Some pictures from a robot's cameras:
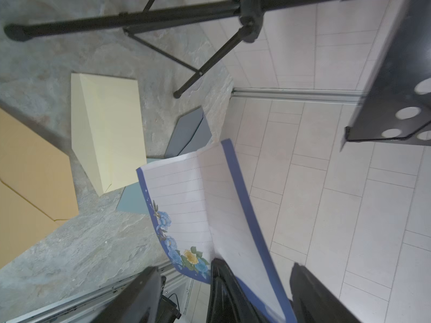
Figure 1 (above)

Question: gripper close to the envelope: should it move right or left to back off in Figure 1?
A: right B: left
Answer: A

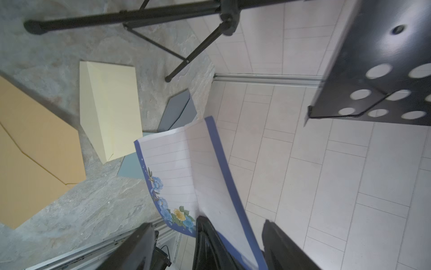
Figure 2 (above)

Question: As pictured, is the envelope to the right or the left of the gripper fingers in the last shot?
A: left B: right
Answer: A

